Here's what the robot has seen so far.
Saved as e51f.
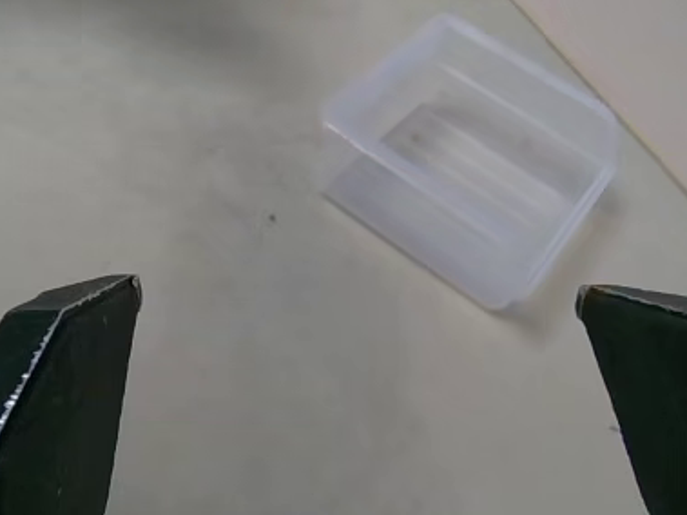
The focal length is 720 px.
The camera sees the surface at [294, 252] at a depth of 11.1 inches.
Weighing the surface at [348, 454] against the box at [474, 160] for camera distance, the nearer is the surface at [348, 454].
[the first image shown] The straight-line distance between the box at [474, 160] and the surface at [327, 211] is 3.1 inches.
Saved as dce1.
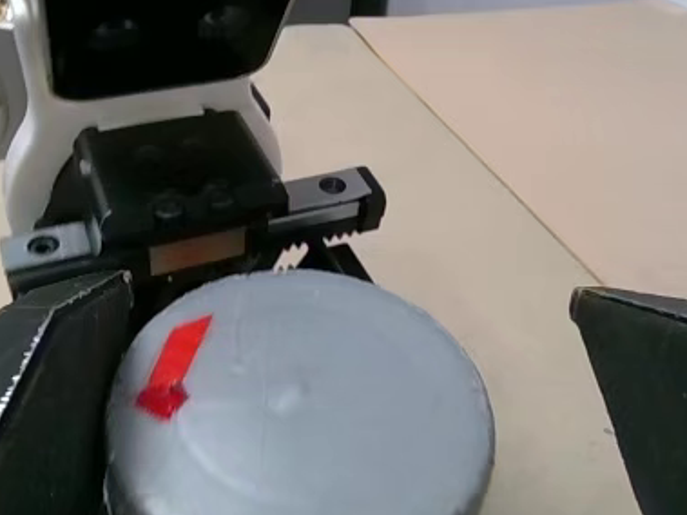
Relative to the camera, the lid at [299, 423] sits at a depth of 3.3 inches.
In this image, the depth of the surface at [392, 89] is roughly 22.4 inches.
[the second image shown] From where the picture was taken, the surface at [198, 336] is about 3.7 inches away.
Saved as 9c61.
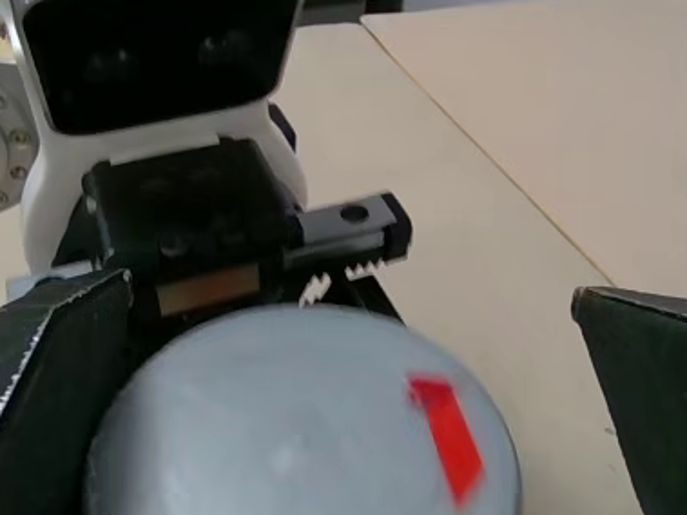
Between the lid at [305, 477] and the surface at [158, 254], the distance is 2.3 inches.
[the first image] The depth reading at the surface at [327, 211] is 11.8 inches.
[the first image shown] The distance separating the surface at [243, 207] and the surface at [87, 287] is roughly 7.7 inches.
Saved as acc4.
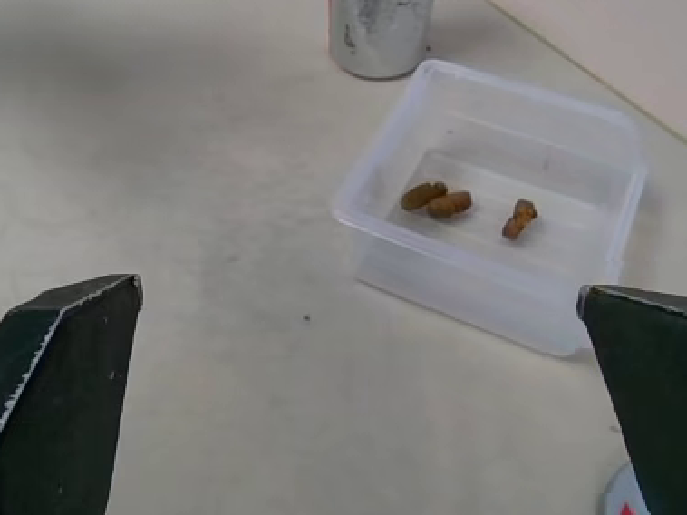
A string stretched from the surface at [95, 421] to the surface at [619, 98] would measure 13.7 inches.
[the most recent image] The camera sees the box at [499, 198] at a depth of 12.8 inches.
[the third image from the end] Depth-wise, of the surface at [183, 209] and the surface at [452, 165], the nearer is the surface at [183, 209].
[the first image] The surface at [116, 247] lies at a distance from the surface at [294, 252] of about 2.7 inches.
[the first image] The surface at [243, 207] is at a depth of 11.4 inches.
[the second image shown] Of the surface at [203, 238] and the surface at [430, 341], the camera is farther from the surface at [203, 238].
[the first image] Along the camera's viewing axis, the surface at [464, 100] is 14.1 inches out.
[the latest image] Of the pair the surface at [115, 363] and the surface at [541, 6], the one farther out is the surface at [541, 6].
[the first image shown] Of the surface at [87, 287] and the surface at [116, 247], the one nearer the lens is the surface at [87, 287].
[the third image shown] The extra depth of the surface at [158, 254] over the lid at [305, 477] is 1.9 inches.
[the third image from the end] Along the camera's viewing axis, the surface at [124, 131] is 5.4 inches out.
